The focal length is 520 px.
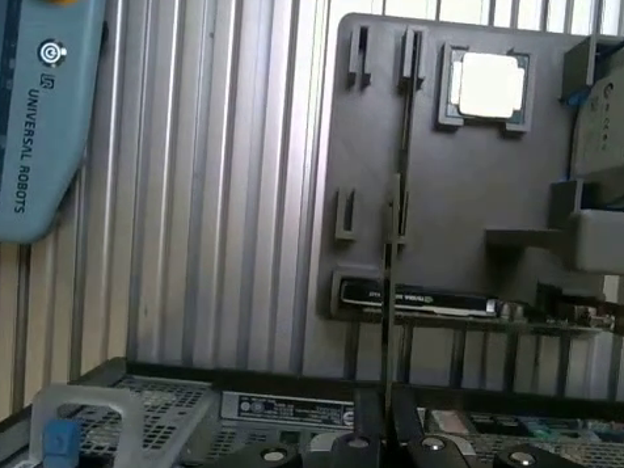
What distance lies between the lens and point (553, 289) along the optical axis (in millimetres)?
338

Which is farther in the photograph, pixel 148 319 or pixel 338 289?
pixel 148 319

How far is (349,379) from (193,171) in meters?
0.187

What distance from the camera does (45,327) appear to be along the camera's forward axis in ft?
1.227

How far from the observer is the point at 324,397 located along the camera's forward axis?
357 mm

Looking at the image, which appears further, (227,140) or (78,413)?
(227,140)

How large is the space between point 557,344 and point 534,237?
0.462 feet

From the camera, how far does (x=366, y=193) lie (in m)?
0.366

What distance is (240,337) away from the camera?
374 mm

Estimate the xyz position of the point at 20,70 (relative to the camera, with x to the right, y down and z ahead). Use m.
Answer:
(-0.184, -0.103, 0.338)

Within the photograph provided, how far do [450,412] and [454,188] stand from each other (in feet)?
0.517

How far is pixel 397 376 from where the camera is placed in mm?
374

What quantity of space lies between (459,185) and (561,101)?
0.309 feet

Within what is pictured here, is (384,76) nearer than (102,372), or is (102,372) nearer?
(102,372)

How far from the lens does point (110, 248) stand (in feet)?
1.234

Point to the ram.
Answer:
(388,334)

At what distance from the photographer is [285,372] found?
36.0 centimetres

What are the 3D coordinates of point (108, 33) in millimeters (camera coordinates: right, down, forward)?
(-144, -142, 380)
